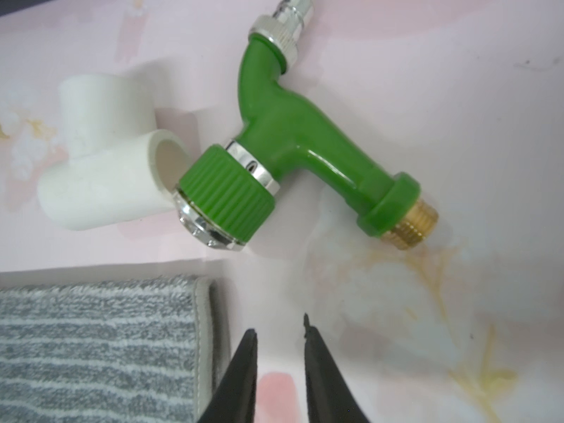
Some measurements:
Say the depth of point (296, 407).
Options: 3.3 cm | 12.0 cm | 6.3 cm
12.0 cm
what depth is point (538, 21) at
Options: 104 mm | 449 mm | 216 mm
104 mm
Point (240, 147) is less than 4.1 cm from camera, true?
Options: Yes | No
No
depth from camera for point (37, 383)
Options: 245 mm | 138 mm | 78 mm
138 mm
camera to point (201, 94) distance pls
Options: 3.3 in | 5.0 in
5.0 in
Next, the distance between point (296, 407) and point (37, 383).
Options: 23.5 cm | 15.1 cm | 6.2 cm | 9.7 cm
15.1 cm
